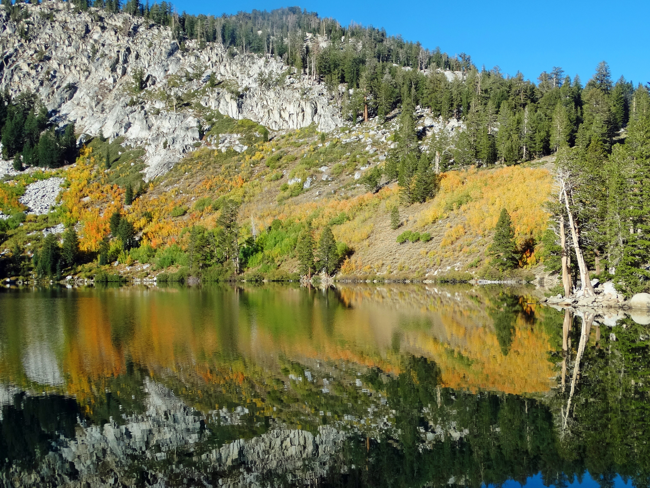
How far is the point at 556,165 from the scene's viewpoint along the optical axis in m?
37.6

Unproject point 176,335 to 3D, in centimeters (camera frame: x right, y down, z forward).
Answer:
(-873, 541, 2923)

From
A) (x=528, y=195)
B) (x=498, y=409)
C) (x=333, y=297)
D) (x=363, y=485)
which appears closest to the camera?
(x=363, y=485)

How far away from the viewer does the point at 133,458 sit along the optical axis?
11996mm

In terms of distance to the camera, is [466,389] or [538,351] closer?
[466,389]

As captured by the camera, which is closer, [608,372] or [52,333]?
[608,372]

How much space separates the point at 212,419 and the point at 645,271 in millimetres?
32731

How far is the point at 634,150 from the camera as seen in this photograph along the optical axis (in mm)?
37566

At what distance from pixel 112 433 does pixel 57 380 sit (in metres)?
7.61

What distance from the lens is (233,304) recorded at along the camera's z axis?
4748 centimetres

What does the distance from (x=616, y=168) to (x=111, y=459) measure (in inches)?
1536

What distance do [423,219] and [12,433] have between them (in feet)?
216

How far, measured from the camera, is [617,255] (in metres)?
36.0

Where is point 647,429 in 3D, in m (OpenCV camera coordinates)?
(8.12, 4.68, 11.91)

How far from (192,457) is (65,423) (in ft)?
16.9

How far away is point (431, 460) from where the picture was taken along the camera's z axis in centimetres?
1102

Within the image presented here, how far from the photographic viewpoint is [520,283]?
5838cm

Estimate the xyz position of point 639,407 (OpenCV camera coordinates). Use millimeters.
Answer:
(8992, 4676, 13554)

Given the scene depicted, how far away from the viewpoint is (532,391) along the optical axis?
15.5m

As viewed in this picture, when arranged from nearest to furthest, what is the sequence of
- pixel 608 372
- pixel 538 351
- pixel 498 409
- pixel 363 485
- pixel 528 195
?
pixel 363 485 → pixel 498 409 → pixel 608 372 → pixel 538 351 → pixel 528 195

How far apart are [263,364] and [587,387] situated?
1251 centimetres

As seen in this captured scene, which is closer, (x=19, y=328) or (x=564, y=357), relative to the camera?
(x=564, y=357)

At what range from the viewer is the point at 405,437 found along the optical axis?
12361 mm
